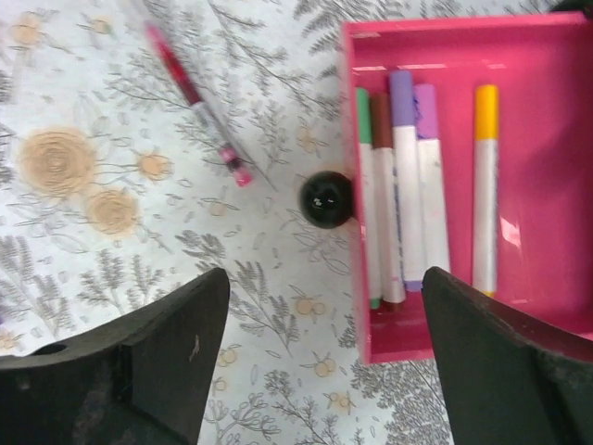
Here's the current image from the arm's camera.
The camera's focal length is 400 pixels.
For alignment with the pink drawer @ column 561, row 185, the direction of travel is right.
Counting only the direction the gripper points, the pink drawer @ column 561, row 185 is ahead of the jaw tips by 8.9 cm.
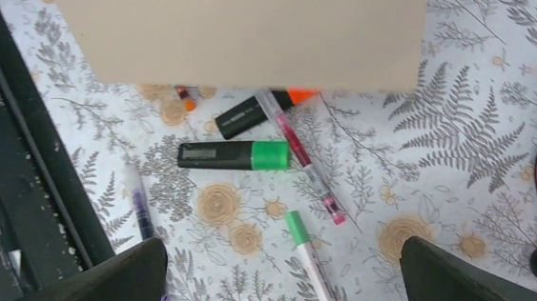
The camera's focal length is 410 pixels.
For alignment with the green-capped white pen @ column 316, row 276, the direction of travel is right.
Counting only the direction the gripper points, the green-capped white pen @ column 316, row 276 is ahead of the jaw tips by 9.0 cm.
